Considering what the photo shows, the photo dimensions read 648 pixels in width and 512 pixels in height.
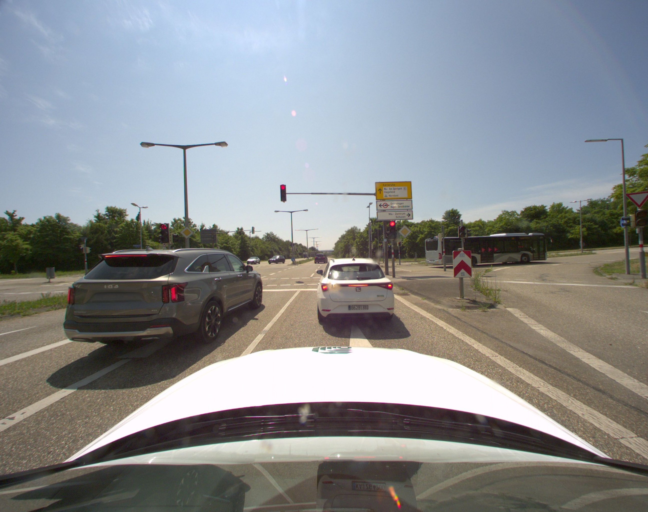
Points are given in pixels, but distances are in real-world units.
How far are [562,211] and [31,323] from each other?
92636 millimetres

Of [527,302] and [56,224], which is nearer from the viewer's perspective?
[527,302]

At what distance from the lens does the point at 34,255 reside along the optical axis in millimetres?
40472

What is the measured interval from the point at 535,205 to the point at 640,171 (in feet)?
187

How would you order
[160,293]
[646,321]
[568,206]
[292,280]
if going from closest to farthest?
1. [160,293]
2. [646,321]
3. [292,280]
4. [568,206]

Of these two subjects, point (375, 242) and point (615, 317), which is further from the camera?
point (375, 242)

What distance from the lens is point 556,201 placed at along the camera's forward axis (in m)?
65.8

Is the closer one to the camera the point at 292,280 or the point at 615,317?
the point at 615,317

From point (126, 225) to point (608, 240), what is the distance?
106 meters

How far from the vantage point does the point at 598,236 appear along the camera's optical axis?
5420 centimetres

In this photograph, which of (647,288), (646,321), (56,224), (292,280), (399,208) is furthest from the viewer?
(56,224)

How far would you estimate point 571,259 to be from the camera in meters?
25.3

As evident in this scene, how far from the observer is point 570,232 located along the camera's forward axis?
2141 inches

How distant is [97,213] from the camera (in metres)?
50.7

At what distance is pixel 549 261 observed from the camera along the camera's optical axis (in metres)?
24.4

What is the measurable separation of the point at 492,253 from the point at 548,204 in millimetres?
56108

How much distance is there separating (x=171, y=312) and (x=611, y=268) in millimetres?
23678

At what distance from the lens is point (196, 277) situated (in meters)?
4.12

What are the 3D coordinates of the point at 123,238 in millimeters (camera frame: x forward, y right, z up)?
(46286, -39106, 3076)

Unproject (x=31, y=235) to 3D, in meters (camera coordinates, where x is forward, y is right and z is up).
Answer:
(42.65, -52.23, 3.29)

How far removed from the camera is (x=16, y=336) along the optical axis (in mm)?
4963

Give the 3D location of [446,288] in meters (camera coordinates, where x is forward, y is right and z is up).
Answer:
(9.22, 4.48, -1.26)

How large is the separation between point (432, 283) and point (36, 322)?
12976 mm
